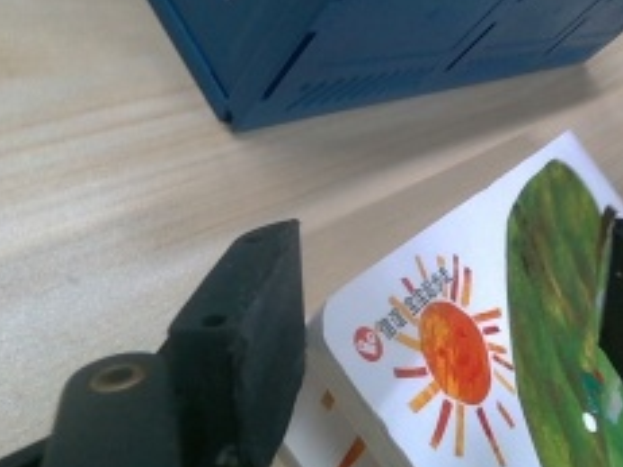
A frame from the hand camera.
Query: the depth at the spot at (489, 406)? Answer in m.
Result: around 0.118 m
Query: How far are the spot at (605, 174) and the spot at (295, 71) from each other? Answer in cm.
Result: around 19.5 cm
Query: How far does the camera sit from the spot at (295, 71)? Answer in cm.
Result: around 14.3 cm
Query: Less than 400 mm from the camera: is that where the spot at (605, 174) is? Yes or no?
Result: yes
